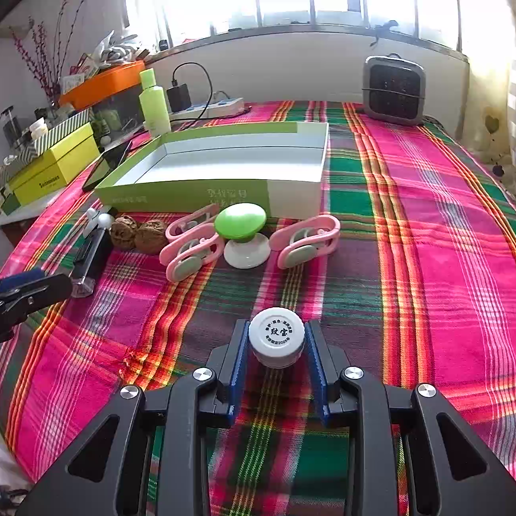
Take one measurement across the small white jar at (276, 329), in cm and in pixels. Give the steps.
Real span ≈ 3.0 cm
Edge pixels: (276, 307), (276, 368)
Span in pixels = 368 - 307 = 61 px
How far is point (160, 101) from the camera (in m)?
0.36
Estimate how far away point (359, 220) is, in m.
0.18
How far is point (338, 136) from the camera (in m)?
0.30
